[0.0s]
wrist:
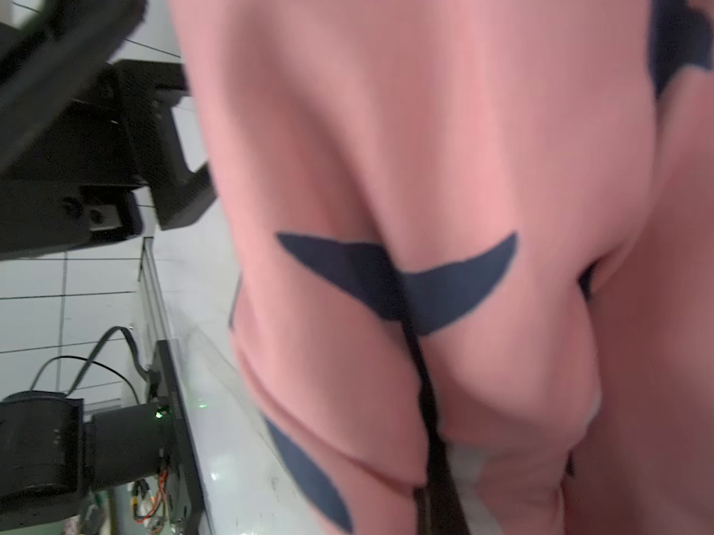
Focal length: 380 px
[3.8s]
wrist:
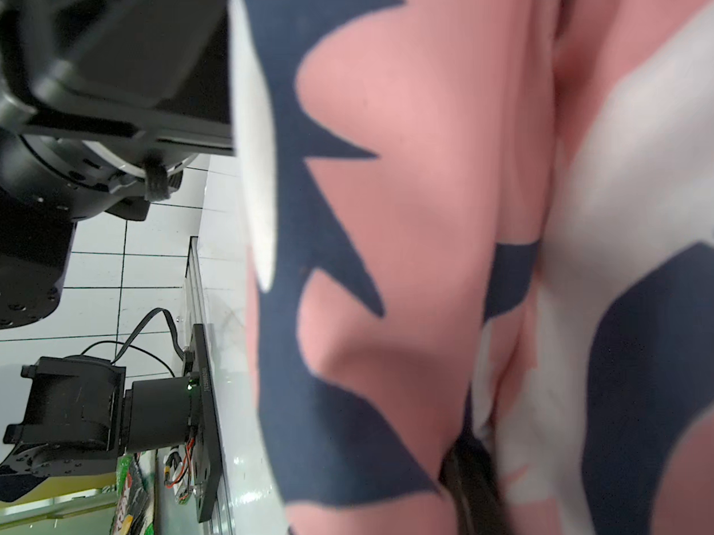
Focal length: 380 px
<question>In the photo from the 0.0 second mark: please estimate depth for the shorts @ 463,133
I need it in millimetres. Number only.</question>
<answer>52</answer>
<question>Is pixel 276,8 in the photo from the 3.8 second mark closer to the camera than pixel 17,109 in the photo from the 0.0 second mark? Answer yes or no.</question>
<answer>yes</answer>
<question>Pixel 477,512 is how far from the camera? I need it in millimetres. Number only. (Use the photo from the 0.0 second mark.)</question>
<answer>78</answer>
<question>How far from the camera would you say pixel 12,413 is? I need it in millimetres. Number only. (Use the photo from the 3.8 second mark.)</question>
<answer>349</answer>
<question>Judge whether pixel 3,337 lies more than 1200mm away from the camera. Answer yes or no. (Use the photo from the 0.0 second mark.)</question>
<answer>no</answer>
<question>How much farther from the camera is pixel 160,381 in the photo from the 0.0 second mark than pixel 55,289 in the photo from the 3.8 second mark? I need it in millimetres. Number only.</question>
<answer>250</answer>
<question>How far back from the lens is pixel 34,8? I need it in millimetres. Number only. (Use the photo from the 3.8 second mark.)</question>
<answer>69</answer>
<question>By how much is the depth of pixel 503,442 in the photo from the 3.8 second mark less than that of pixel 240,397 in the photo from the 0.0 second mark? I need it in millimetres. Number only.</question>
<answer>206</answer>
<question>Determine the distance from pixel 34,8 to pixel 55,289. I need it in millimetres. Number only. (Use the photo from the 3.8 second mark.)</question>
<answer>164</answer>
